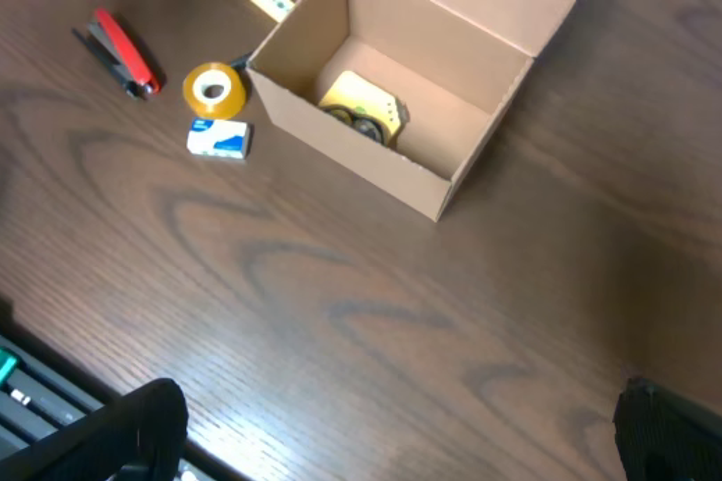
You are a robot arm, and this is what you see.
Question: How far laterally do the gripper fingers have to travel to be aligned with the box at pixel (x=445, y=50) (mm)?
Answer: right by 46

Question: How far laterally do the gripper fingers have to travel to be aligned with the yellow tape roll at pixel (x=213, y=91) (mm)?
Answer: left by 182

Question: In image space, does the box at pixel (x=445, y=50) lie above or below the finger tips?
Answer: Above.

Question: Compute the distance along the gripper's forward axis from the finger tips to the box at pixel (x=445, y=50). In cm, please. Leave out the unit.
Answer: 38.9

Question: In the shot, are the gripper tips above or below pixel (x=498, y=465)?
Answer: Above.

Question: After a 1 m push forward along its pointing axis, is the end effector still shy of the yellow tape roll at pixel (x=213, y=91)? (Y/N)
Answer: N.

